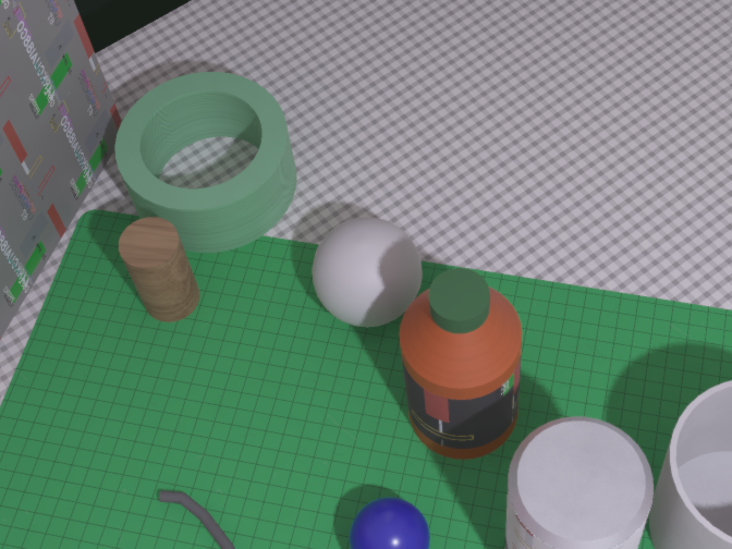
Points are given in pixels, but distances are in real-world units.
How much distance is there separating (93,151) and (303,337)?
0.621 ft

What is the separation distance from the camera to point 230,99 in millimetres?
802

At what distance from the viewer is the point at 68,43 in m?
0.749

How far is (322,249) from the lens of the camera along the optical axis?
72.3cm

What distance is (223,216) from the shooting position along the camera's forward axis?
762 millimetres

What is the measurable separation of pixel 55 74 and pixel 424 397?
29.4 centimetres

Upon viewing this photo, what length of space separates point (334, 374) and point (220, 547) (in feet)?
0.397

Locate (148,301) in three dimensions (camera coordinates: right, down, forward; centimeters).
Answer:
(-12.9, 1.6, 75.1)

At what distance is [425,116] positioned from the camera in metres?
0.836

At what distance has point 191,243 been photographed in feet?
2.577

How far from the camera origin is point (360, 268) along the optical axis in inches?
27.80

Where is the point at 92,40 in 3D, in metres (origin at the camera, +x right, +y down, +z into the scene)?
(-0.238, -0.203, 1.102)

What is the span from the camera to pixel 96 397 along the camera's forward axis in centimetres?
74.7

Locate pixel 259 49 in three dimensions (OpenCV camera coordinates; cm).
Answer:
(-7.4, -15.7, 87.8)

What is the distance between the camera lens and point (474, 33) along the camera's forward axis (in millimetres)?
870
